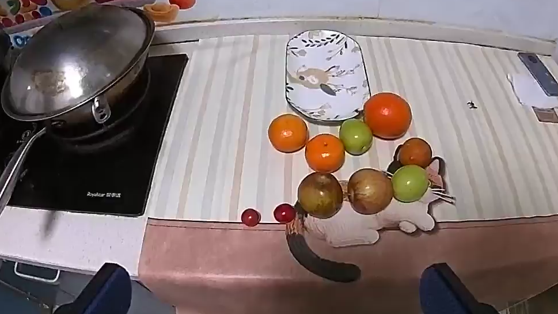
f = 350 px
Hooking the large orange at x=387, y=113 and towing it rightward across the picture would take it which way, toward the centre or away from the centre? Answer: away from the centre
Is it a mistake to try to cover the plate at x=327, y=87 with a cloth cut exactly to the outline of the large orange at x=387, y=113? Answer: yes
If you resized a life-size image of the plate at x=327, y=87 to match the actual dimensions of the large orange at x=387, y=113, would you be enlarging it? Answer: no
